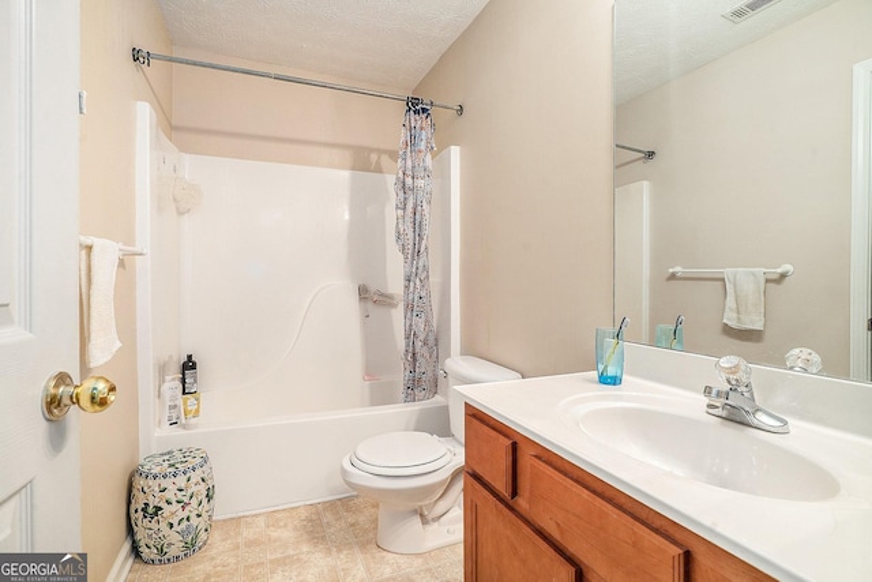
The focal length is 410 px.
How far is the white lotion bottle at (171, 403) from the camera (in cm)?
194.3
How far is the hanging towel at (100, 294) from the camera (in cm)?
115.1
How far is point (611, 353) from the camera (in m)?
1.167
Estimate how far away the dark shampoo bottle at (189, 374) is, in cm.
212.5
